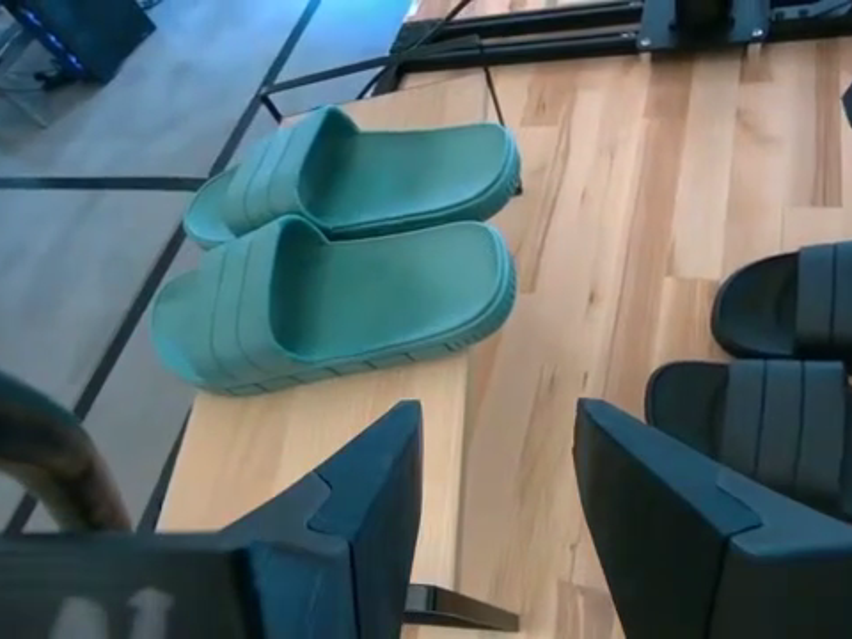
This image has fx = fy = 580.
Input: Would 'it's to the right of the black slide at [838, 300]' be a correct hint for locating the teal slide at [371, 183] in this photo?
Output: No.
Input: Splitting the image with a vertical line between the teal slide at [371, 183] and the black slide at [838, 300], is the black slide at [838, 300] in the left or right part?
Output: Right.
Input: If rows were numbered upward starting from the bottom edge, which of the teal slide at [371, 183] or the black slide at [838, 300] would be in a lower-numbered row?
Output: The black slide.
